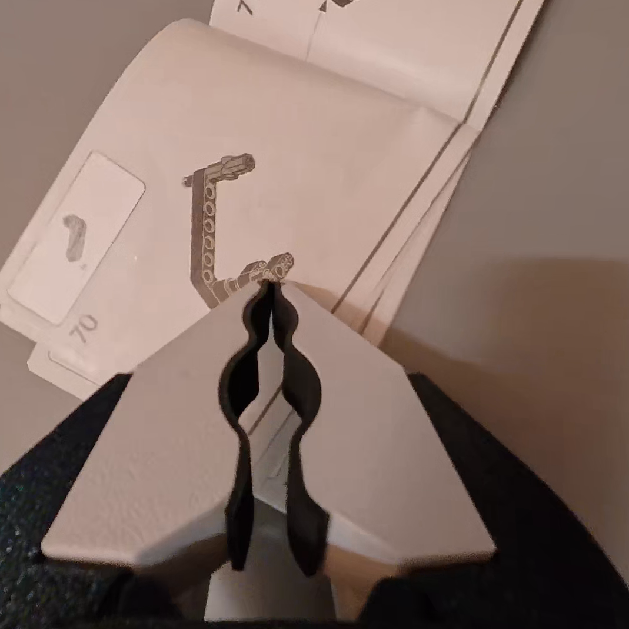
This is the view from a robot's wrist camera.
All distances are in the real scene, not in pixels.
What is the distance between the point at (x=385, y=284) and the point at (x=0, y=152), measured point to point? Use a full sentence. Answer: Measured point to point, the point at (x=385, y=284) and the point at (x=0, y=152) are 15.2 centimetres apart.
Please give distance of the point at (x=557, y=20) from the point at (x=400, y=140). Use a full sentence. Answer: The point at (x=557, y=20) and the point at (x=400, y=140) are 6.6 centimetres apart.
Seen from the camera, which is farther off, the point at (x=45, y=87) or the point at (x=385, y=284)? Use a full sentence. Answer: Ranking the point at (x=45, y=87) and the point at (x=385, y=284) by depth, the farther comes out as the point at (x=45, y=87).
